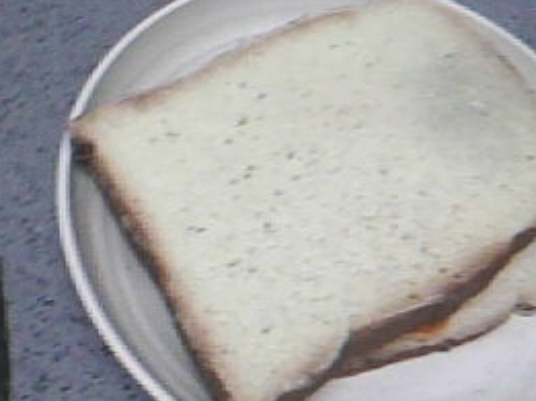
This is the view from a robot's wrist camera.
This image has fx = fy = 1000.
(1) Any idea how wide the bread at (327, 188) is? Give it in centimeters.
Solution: 14 cm
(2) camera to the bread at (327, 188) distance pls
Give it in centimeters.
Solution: 31 cm
